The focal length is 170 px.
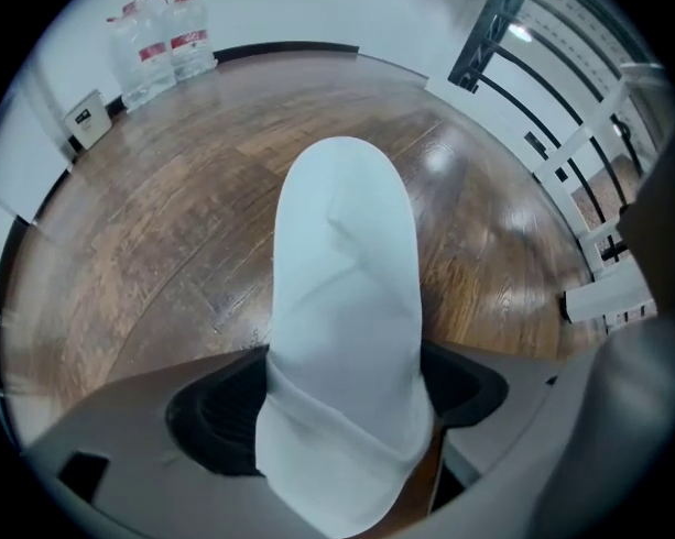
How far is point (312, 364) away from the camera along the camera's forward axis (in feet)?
0.318

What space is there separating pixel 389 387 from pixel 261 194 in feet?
0.653

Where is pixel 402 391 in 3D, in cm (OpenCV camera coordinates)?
(4.4, 8.4, 9.5)

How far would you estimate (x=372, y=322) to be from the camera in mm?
106

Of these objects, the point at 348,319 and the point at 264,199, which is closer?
the point at 348,319

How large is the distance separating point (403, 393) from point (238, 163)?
0.905 ft

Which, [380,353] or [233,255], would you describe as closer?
[380,353]

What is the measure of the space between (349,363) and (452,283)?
0.417ft

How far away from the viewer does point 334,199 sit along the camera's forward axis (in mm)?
123

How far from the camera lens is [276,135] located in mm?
186

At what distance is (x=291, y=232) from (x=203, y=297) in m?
0.089

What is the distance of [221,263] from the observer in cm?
12.3

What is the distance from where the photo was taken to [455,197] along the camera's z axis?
197 mm

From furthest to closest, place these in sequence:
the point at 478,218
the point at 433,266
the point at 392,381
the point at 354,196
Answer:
the point at 478,218 → the point at 433,266 → the point at 354,196 → the point at 392,381

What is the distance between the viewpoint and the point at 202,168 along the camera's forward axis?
0.153 metres

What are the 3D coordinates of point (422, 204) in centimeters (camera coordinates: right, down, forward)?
(10.2, -7.9, 17.8)

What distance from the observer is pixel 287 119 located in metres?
0.206

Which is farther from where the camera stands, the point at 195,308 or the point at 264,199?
the point at 264,199

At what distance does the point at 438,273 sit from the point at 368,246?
0.087 meters

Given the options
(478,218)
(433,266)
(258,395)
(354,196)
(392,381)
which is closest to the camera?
(258,395)

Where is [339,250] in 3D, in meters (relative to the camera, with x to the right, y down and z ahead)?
(0.002, -0.013, 0.114)

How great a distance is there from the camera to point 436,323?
132 mm

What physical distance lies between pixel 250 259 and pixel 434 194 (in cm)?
22.8
